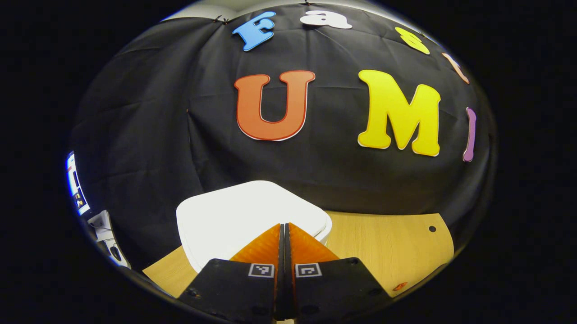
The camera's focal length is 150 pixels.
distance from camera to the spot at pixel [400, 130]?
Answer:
0.327 m
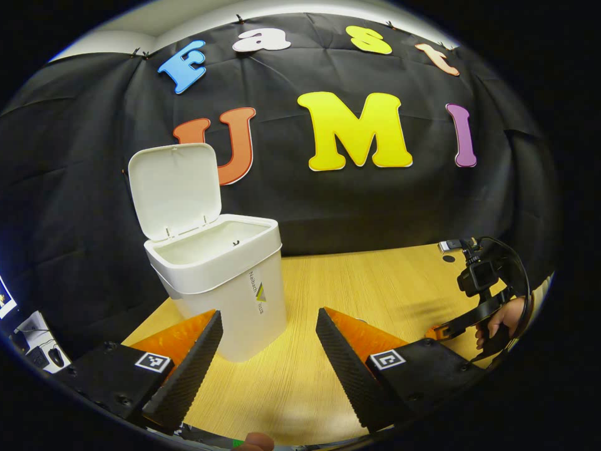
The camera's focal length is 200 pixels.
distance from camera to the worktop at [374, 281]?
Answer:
0.552 m
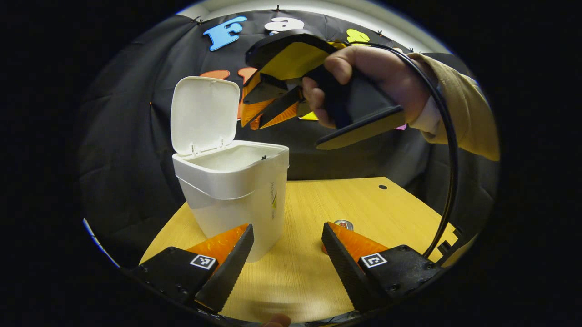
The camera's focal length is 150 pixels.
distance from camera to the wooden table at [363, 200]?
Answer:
0.570 m
